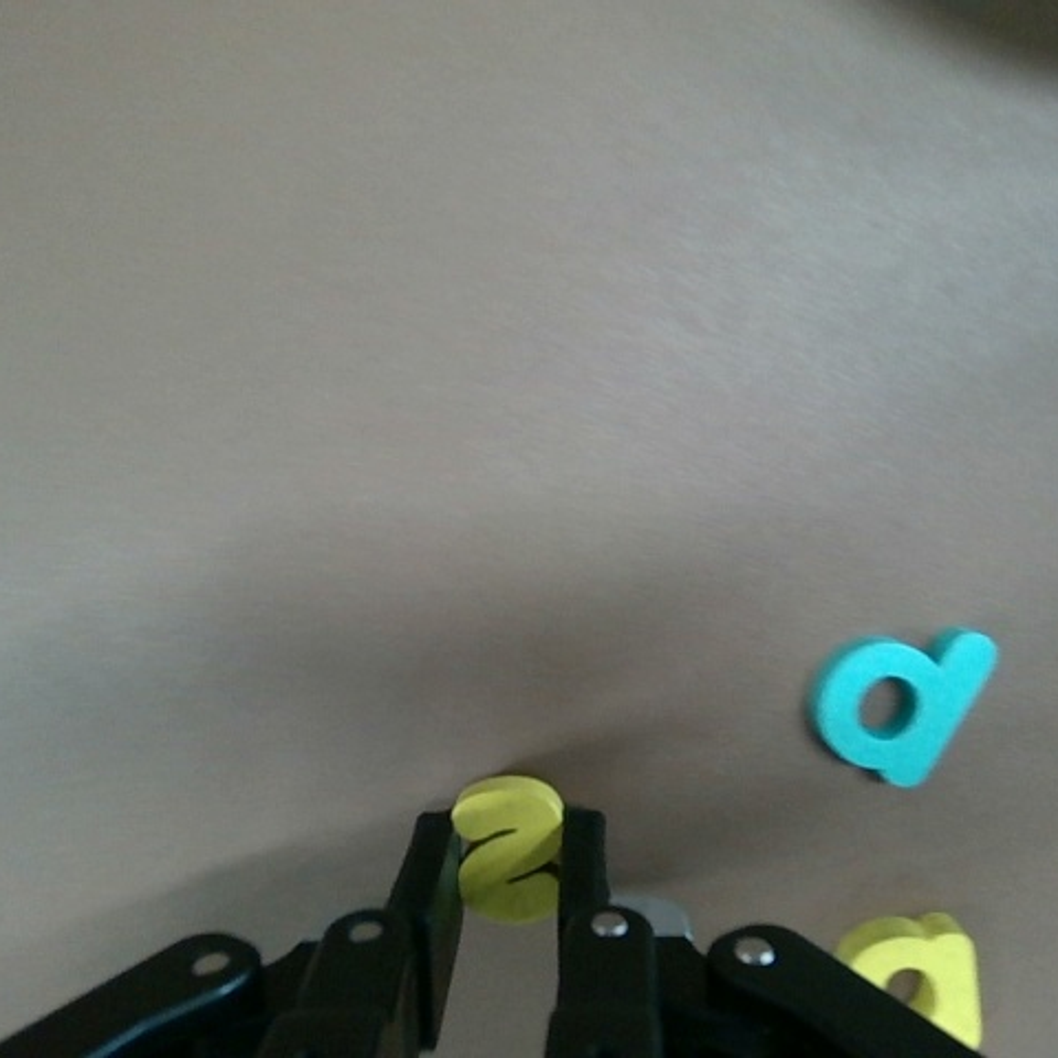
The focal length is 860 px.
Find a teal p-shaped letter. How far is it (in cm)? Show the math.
Pixel: (895, 706)
Endpoints: (836, 650), (960, 726)
Span in the image = sqrt((960 - 836)**2 + (726 - 650)**2) = 145 px
Real span ~ 2.6 cm
Depth = focal length * real span / span in the image = 860 * 2.6 / 145 = 15.4 cm
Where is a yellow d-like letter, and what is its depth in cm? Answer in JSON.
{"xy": [920, 962], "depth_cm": 15.8}
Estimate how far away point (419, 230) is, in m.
0.157
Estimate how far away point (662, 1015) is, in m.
0.101
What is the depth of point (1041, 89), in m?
0.152
